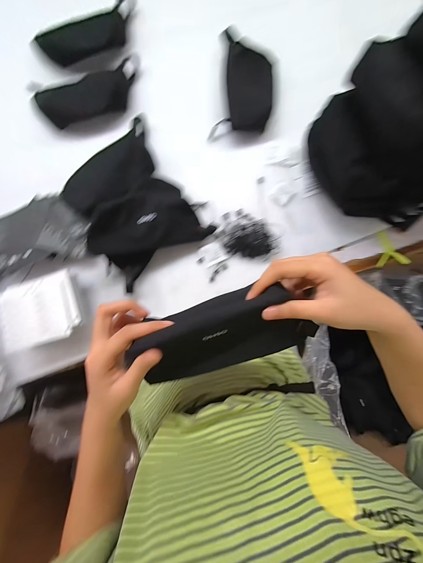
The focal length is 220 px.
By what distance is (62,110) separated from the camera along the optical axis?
1.419 ft

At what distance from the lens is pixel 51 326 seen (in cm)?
36.0

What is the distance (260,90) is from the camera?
0.442 m

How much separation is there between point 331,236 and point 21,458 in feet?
4.734

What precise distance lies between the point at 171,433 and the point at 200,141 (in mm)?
511

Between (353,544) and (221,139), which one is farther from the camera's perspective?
(221,139)

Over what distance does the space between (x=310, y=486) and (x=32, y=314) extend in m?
0.429

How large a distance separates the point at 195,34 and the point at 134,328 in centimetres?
61.8

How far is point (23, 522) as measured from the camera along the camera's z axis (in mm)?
903

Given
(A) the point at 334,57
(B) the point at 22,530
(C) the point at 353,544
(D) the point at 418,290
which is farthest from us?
(B) the point at 22,530

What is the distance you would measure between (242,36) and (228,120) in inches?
6.99

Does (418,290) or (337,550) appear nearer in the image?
(337,550)

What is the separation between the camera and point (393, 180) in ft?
1.113

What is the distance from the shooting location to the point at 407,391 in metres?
0.278

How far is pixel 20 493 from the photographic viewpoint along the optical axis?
0.929 meters

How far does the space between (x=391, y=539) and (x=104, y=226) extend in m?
0.443

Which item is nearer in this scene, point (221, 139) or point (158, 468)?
point (158, 468)

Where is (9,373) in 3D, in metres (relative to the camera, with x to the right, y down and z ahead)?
(-0.357, 0.162, 0.396)

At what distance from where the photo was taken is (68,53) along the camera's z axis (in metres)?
0.469

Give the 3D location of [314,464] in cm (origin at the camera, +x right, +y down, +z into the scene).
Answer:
(9.4, 16.9, 20.5)

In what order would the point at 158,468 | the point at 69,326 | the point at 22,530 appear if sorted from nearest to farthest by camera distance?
the point at 158,468
the point at 69,326
the point at 22,530

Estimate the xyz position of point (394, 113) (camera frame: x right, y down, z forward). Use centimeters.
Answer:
(23.6, -21.7, 28.9)

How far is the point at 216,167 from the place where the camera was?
453mm
